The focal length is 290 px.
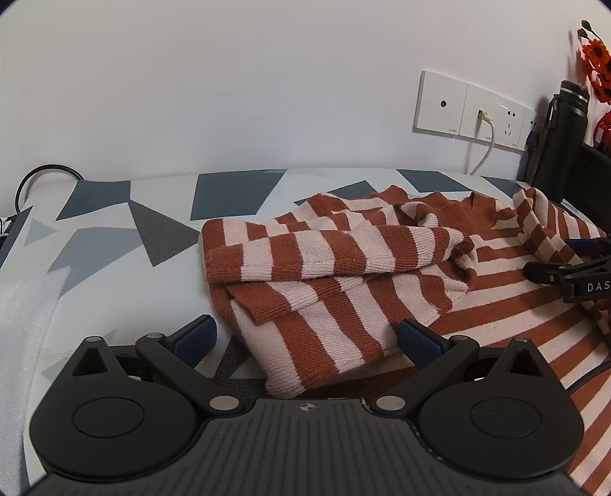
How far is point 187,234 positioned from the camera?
223 mm

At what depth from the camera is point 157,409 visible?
2.00 inches

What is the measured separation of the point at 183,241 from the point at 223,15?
260 mm

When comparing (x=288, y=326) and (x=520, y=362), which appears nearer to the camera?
(x=520, y=362)

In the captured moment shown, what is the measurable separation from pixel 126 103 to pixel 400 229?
33.4 cm

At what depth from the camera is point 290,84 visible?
0.972ft

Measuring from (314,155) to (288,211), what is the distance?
137mm

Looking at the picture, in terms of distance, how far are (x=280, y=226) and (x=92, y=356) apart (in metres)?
0.158

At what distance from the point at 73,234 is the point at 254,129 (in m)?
0.242

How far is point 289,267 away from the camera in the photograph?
5.81 inches

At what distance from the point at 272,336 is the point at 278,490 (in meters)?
0.092

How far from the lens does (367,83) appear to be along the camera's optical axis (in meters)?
0.312

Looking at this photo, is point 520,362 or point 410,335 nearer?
point 520,362

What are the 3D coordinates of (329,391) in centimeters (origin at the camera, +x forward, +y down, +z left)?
(12.4, 6.7, -1.1)

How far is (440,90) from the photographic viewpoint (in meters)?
0.327

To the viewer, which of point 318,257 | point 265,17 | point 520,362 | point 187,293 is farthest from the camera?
point 265,17

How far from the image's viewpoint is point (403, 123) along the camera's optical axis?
1.159 feet

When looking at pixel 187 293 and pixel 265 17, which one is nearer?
pixel 187 293

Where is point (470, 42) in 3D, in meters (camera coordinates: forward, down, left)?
(0.283, -0.314, -0.248)

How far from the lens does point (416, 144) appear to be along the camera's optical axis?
1.235 ft

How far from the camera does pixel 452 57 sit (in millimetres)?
298

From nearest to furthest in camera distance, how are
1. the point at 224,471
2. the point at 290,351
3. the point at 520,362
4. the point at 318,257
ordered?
1. the point at 224,471
2. the point at 520,362
3. the point at 290,351
4. the point at 318,257

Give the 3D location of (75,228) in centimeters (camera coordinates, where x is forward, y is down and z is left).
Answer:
(22.3, -2.4, 24.1)
